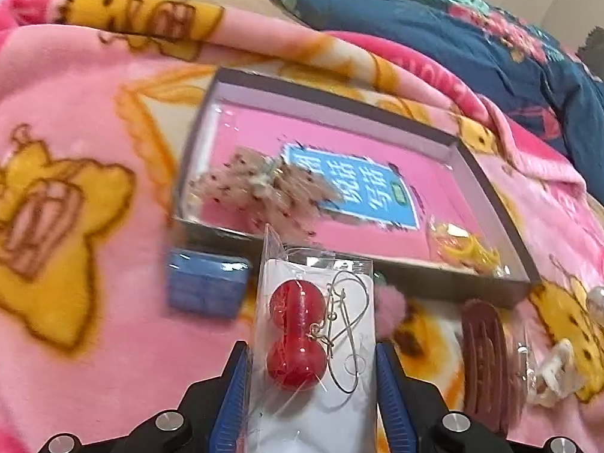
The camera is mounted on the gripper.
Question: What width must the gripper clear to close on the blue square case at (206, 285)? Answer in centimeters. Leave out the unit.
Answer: 4

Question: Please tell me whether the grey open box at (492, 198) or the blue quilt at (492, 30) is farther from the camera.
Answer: blue quilt

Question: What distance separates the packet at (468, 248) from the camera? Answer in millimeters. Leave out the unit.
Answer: 312

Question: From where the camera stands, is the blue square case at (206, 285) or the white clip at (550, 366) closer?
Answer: blue square case

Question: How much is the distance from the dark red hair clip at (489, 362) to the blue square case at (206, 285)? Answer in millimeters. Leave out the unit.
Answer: 192

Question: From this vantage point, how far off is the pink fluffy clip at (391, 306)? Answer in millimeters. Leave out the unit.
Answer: 218

